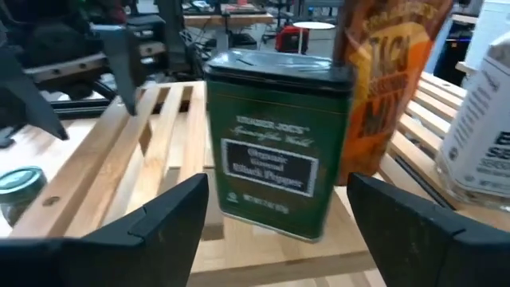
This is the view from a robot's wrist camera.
Q: Along the image's horizontal, which way should someone push the packet at (x=386, y=28) to move it toward the jar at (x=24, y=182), right or left?
A: left
Q: If the jar got shoved toward the packet at (x=386, y=28), would it move to the right from the camera's view?
A: yes
Q: If this photo were rotated 180 degrees, which would then sit nearer the bottom edge, the jar or the packet at (x=386, y=28)?
A: the packet
Q: If a horizontal line swept up the image from its bottom edge, which would it touch first, the packet at (x=386, y=28) or the jar?
A: the jar
Q: With one ping from a sonar on the camera, would it pick up the echo off the packet at (x=386, y=28) before the one off the jar?
A: yes
